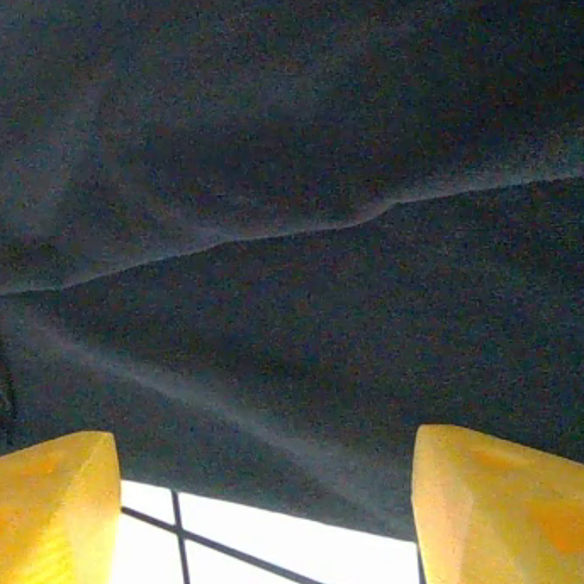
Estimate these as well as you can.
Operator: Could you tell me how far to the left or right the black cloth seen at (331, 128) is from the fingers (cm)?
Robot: right by 1.9 cm
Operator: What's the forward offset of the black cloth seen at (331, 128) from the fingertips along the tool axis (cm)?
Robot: 10.0 cm
